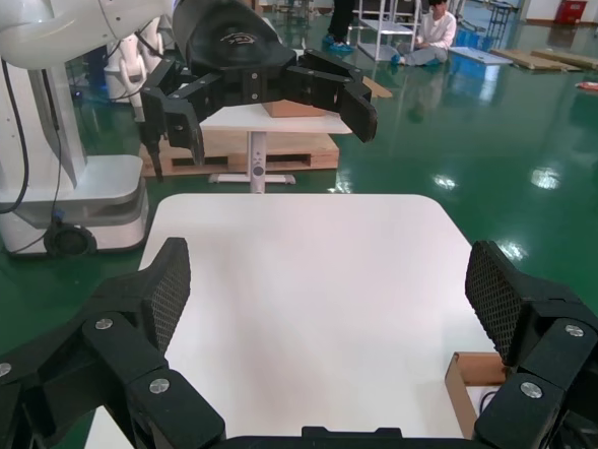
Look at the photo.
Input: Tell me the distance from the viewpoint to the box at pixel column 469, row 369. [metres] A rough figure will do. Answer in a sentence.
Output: In this image, the depth of the box at pixel column 469, row 369 is roughly 0.51 metres.
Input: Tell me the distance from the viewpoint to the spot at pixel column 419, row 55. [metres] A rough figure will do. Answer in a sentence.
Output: In this image, the depth of the spot at pixel column 419, row 55 is roughly 4.33 metres.
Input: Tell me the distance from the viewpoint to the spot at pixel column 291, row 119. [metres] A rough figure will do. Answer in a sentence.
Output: In this image, the depth of the spot at pixel column 291, row 119 is roughly 1.27 metres.
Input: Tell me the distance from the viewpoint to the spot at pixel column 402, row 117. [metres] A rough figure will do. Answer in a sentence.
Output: In this image, the depth of the spot at pixel column 402, row 117 is roughly 3.25 metres.
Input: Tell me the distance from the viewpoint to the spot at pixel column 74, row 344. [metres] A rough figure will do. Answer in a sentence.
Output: In this image, the depth of the spot at pixel column 74, row 344 is roughly 0.10 metres.
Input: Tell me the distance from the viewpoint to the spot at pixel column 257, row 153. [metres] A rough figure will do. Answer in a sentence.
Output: In this image, the depth of the spot at pixel column 257, row 153 is roughly 1.35 metres.
